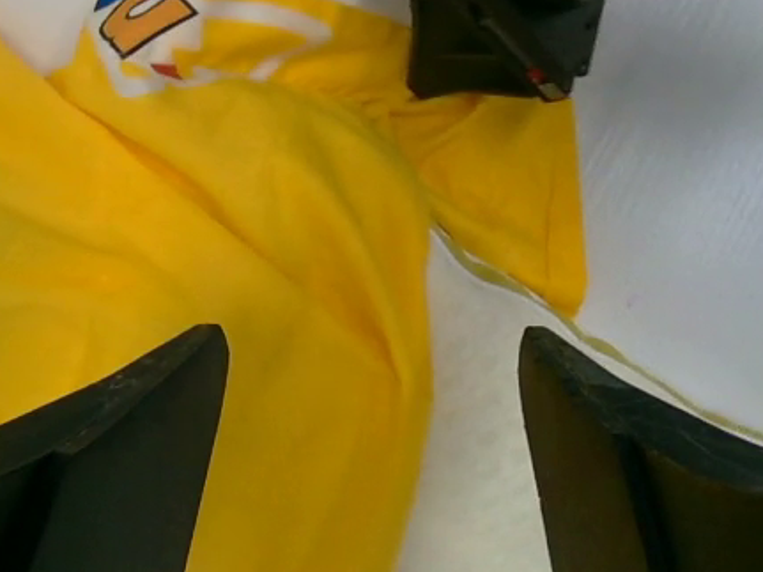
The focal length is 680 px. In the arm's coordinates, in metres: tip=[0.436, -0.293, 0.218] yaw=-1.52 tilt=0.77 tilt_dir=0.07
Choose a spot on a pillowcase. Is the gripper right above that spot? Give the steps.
Pillowcase: at (92, 273)
Going straight down, the gripper lands at: (394, 246)
Gap right in the image ≈ -0.140 m
Gap up in the image ≈ -0.011 m
Image right, in the arm's axes = (cos(yaw), sin(yaw)) = (cos(-1.52), sin(-1.52)) = (0.051, -0.999)
Image up, in the arm's axes = (-sin(yaw), cos(yaw)) = (0.999, 0.051)
Move = gap right * image right + gap up * image up = -0.140 * (0.051, -0.999) + (-0.011) * (0.999, 0.051) = (-0.018, 0.139) m
New position = tip + move = (0.436, -0.293) + (-0.018, 0.139) = (0.418, -0.154) m
Distance to move = sqrt((-0.018)^2 + 0.139^2) = 0.140 m
Lined up (within 0.02 m)? 0.140 >= 0.02, so no
